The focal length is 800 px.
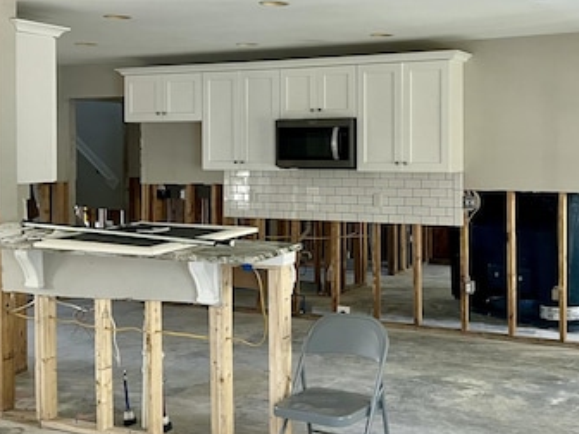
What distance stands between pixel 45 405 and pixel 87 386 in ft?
2.28

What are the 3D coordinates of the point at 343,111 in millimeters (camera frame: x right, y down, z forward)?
(429, -837, 6273)

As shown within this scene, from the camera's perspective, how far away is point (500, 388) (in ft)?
16.4

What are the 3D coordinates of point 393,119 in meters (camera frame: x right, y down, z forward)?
(0.80, -0.75, 6.10)

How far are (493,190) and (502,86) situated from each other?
815 mm

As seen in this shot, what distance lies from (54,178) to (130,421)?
1542 mm

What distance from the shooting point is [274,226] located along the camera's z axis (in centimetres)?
780

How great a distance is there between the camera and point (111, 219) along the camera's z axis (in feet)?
33.6

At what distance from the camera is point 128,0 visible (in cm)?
450

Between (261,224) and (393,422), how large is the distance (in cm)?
338

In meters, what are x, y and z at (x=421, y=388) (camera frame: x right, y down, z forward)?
(0.82, 1.05, 5.01)

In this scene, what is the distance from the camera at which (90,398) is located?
4.96 m

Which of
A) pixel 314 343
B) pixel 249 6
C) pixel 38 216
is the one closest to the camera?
pixel 314 343

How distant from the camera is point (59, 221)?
825cm

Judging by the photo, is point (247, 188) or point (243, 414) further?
point (247, 188)

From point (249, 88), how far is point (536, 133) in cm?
237

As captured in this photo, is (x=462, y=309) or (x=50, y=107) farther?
(x=462, y=309)

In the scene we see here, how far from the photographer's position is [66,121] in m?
8.39

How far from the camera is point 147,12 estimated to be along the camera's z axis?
4881 mm

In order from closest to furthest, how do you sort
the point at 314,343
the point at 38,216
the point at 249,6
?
1. the point at 314,343
2. the point at 249,6
3. the point at 38,216

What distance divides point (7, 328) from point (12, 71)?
145cm

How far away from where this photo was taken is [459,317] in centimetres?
690
